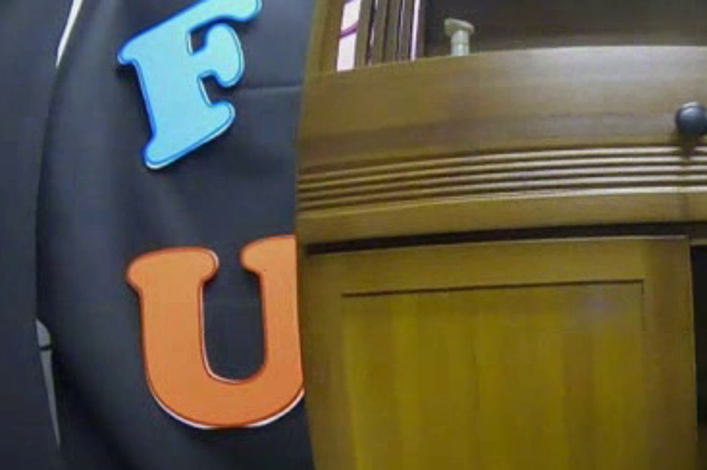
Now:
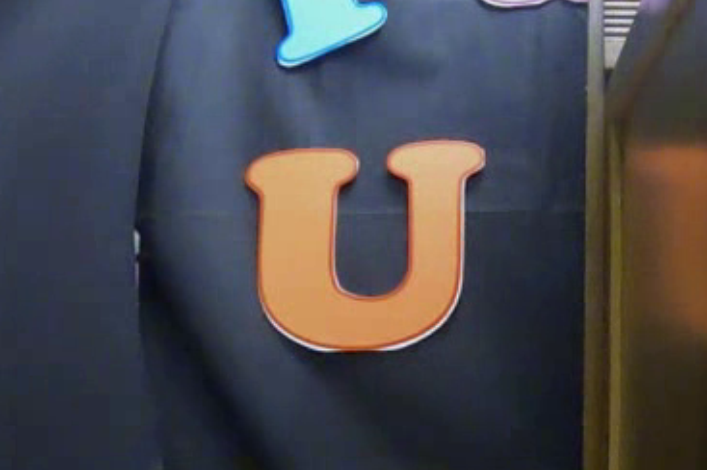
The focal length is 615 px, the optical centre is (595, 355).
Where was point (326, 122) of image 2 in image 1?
[189, 220]
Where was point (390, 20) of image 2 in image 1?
[237, 118]
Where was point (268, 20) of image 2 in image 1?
[135, 121]
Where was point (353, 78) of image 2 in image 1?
[210, 175]
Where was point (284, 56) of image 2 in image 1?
[149, 159]
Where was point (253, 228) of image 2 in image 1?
[137, 322]
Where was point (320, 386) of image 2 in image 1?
[206, 457]
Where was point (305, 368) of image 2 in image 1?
[192, 443]
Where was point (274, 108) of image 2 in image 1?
[145, 208]
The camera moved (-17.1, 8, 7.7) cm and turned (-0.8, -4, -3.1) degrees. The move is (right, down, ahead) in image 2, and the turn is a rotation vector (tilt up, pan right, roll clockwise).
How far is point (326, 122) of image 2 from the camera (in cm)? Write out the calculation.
Match in image 1: (189, 220)
Lens distortion: too large to triangulate
Depth by eye ≈ 68.2 cm
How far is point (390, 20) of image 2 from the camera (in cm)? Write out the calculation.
Match in image 1: (237, 118)
Lens distortion: too large to triangulate
Depth by eye ≈ 67.8 cm
